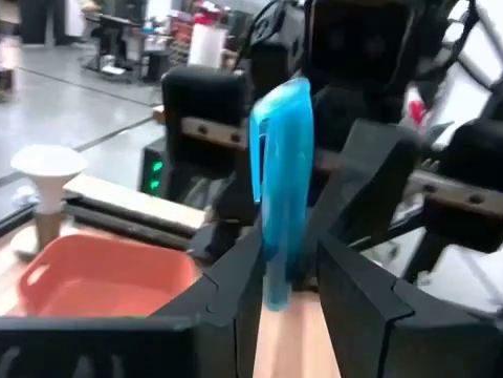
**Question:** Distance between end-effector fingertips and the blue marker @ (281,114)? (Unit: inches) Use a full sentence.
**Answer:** The distance from the fingertips to the blue marker @ (281,114) is 1.8 inches.

